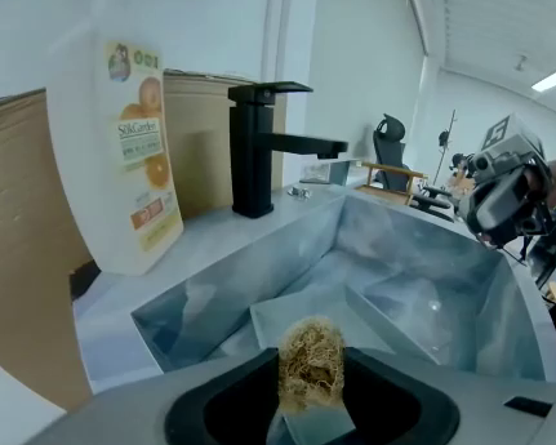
Now find how far the scrubber seen at (312, 365) is from the spot seen at (394, 330). Reply in plain English.
Answer:
Close to 175 mm.
Compare the depth of point (476, 143) and point (173, 337); which is closer to the camera? Reply in plain English.
Answer:
Point (173, 337) is nearer the lens.
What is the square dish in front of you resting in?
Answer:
A sink basin
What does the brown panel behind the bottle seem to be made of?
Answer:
Cardboard
State how much farther from the camera the spot seen at (394, 330) is than the scrubber seen at (312, 365). Reply in plain English.
Answer:
Estimated 106 mm.
Which is nearest the camera out of point (383, 225) and point (388, 168)? Reply in plain English.
Answer:
Pretty sure it's point (383, 225).
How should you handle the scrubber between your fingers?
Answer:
Keep a firm grip on it so it doesn't slip out while you scrub.
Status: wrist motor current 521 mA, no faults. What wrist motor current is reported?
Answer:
521 mA
